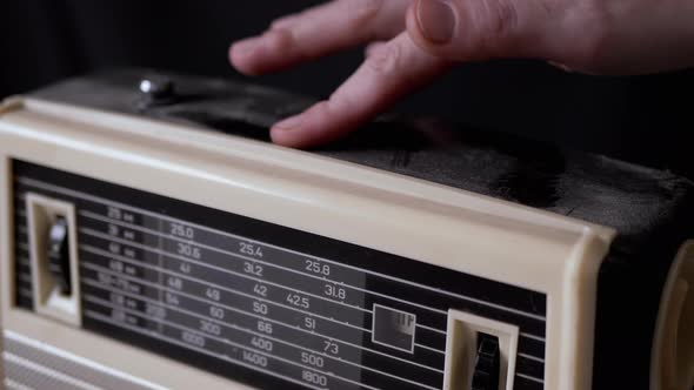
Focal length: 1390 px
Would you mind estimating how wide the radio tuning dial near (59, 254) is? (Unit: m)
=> 0.006 m.
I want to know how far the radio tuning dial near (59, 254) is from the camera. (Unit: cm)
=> 41.5 cm.
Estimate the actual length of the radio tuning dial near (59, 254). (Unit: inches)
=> 0.9 in.
